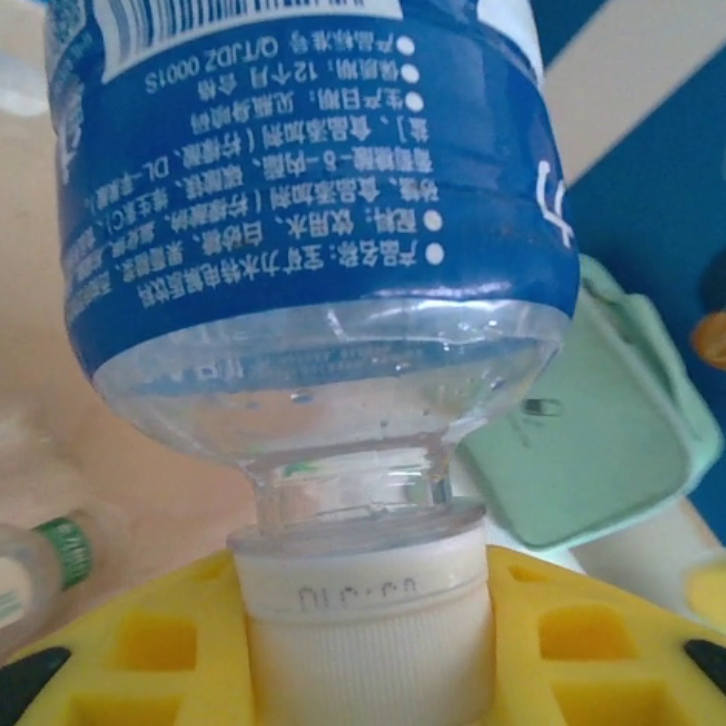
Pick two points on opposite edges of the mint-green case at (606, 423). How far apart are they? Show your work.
Physical size ~ 25.9 cm
Opposite edges: (527, 545), (666, 334)
Apparent size = sqrt((666 - 527)**2 + (545 - 334)**2) = 253 px
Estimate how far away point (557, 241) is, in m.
0.08
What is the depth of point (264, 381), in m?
0.07
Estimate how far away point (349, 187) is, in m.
0.06
